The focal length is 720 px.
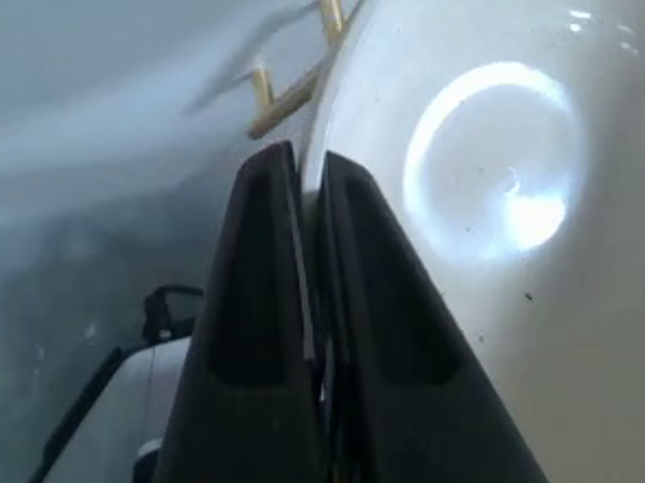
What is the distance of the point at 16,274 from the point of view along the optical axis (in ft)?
2.697

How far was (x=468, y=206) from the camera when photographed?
18.6 cm

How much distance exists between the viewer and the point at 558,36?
0.177 metres

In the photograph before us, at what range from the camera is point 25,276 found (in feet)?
2.707

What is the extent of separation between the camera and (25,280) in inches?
32.46

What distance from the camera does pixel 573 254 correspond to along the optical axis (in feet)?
0.647

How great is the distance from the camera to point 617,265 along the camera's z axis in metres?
0.197
